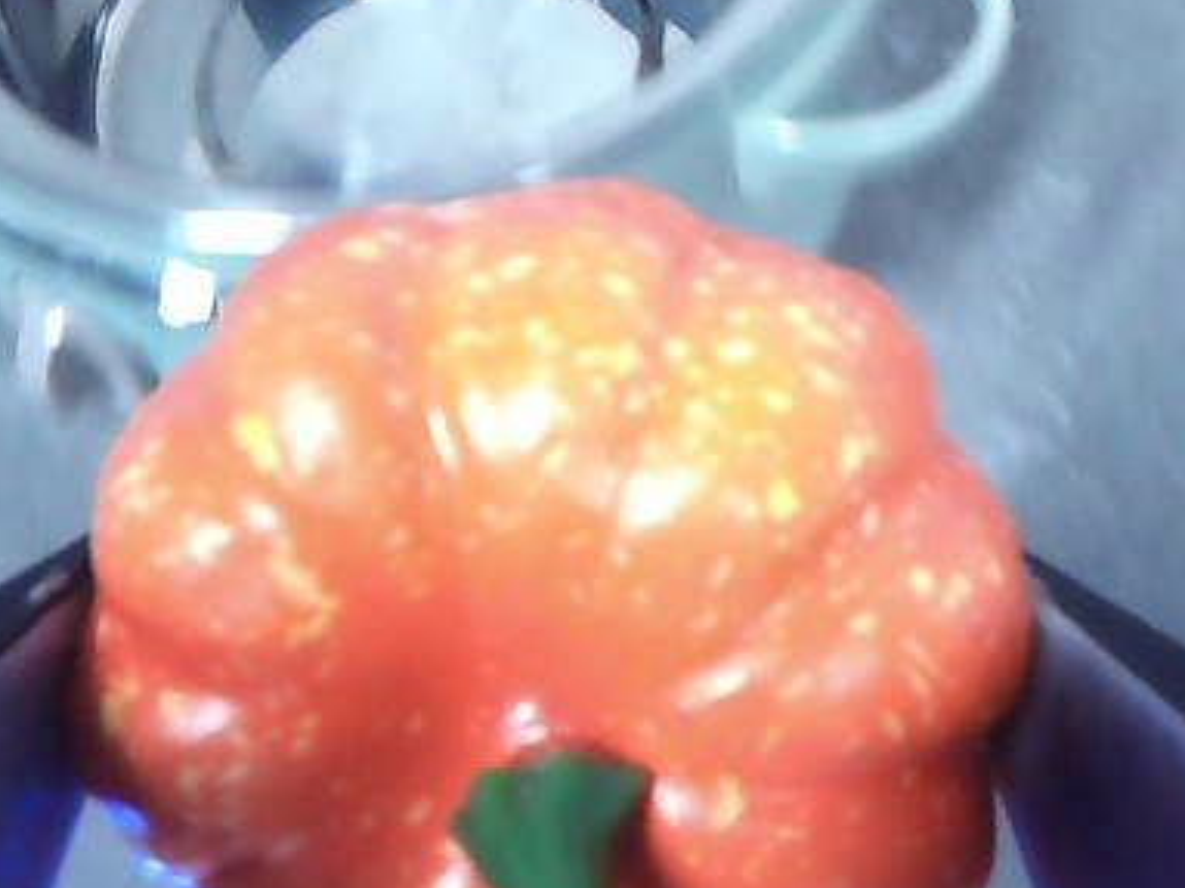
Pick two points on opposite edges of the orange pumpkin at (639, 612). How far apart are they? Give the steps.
Actual size ≈ 6.7 cm
Opposite edges: (90, 617), (1028, 609)
Size in the image = √((1028 - 90)² + (617 - 609)²) = 938 px
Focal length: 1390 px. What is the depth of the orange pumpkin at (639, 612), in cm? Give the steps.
Depth = focal length · actual size / size in the image = 1390 · 6.7 / 938 = 9.9 cm
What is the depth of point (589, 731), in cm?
9.6
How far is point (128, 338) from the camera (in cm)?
29.5
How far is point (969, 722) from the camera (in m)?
0.097
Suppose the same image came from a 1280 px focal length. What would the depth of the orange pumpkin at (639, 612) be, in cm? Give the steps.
Depth = focal length · actual size / size in the image = 1280 · 6.7 / 938 = 9.1 cm
